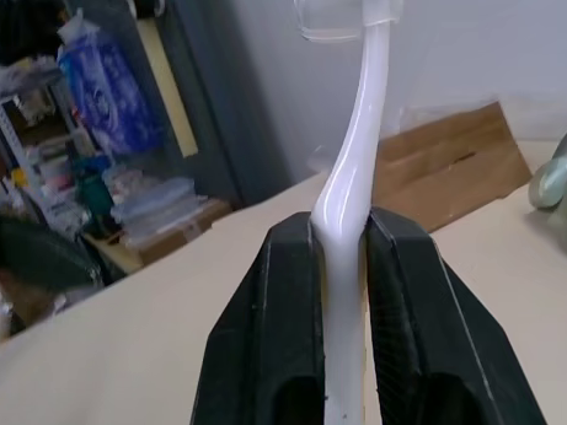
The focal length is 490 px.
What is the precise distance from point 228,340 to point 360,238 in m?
0.037

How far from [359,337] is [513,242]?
1.367 feet

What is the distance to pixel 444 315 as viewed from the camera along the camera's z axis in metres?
0.063

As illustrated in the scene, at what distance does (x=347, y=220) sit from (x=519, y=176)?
52.4cm

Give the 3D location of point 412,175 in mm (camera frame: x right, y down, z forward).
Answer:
(140, -41, 521)

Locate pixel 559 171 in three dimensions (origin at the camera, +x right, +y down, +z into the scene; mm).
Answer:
(243, -36, 412)

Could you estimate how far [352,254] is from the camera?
0.090 m

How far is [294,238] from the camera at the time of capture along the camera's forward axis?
82mm

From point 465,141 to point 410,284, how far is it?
50.6cm

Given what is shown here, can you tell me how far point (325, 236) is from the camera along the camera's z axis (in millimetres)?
90

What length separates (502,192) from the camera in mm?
536

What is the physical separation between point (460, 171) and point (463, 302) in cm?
50.0

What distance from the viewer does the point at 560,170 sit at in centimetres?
41.2

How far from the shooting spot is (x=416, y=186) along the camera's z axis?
0.519m

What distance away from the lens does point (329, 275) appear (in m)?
0.090

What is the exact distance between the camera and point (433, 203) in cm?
51.9

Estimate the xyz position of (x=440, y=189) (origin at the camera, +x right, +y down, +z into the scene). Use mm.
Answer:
(173, -25, 523)

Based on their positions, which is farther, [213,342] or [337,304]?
[337,304]

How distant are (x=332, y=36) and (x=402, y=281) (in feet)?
0.233
